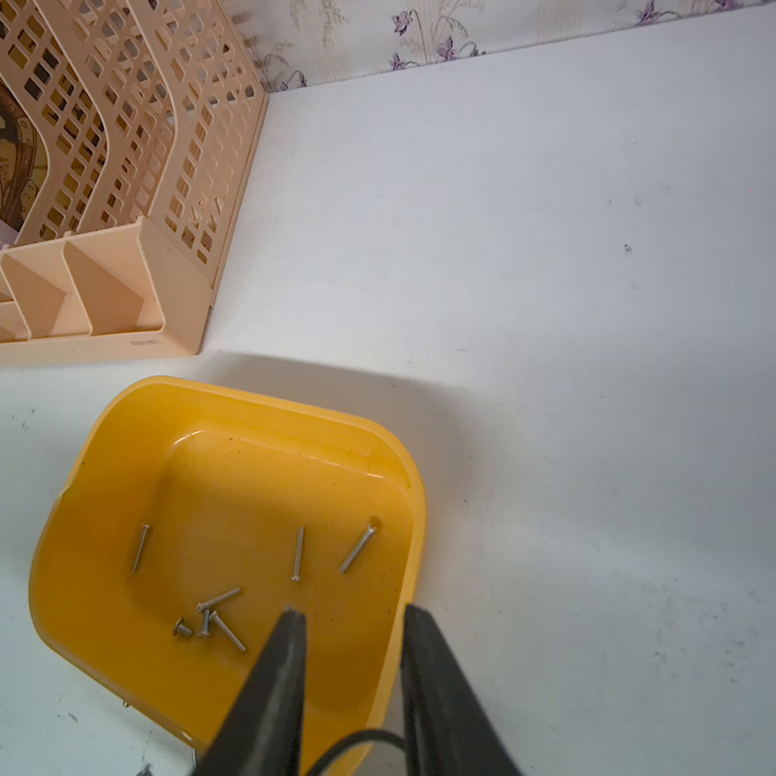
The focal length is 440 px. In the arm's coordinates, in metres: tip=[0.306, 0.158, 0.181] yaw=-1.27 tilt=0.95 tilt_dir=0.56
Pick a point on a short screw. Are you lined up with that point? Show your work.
Short screw: at (369, 531)
Where the gripper would land if it went straight down: (451, 619)
Gap right in the picture: about -0.044 m
Gap up in the picture: about 0.046 m
Picture right, in the arm's axes = (cos(yaw), sin(yaw)) = (cos(-1.27), sin(-1.27)) = (0.296, -0.955)
Picture up, in the arm's axes = (-sin(yaw), cos(yaw)) = (0.955, 0.296)
Move = gap right * picture right + gap up * picture up = -0.044 * (0.296, -0.955) + 0.046 * (0.955, 0.296) = (0.031, 0.056) m
Goal = tip + move = (0.306, 0.158) + (0.031, 0.056) = (0.337, 0.214) m
Length of the move = sqrt(0.031^2 + 0.056^2) = 0.064 m
Lined up (within 0.02 m)? 0.064 >= 0.02, so no
